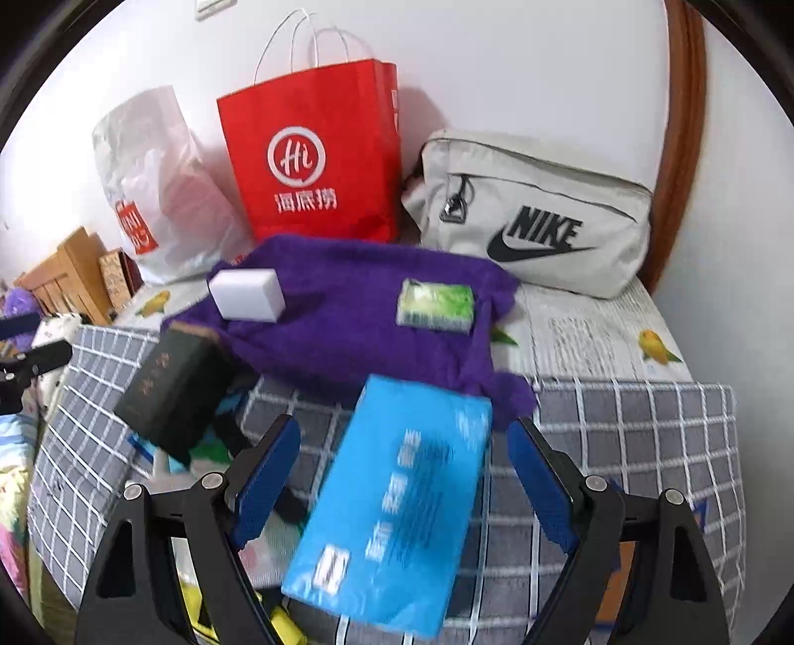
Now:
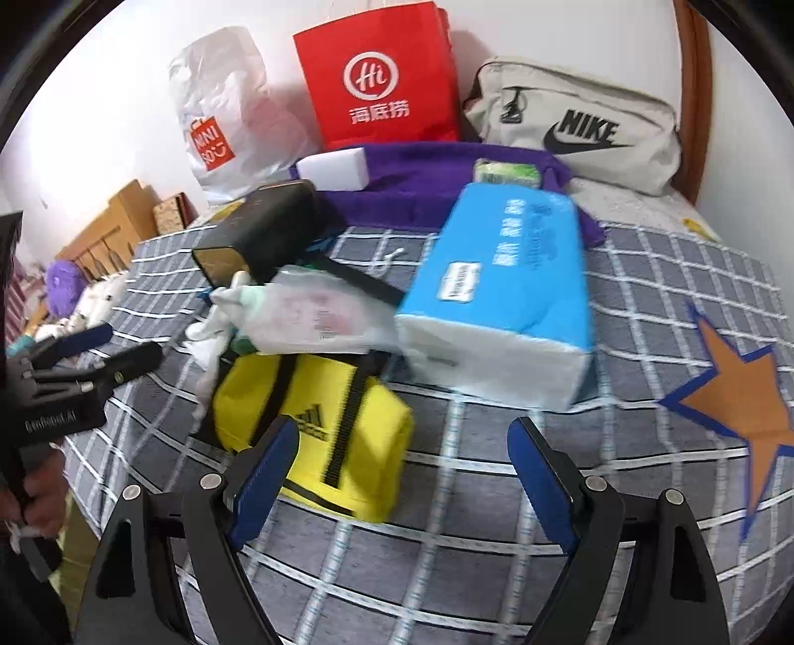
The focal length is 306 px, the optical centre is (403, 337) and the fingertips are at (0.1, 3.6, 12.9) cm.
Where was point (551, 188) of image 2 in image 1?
[480, 340]
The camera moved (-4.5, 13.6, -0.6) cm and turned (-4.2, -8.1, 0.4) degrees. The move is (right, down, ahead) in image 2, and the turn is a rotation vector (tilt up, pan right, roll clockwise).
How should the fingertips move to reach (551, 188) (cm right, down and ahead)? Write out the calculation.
Match in image 1: (480, 340)
Lens distortion: too large to triangulate
Depth ≈ 25.2 cm
Right of the camera ≈ 14.6 cm
Down from the camera ≈ -14.8 cm
Offset = (right, down, depth) - fingertips = (14.6, -14.8, 25.2) - (0.1, 3.6, 12.9) = (14.5, -18.4, 12.3) cm
Between the fingers? no
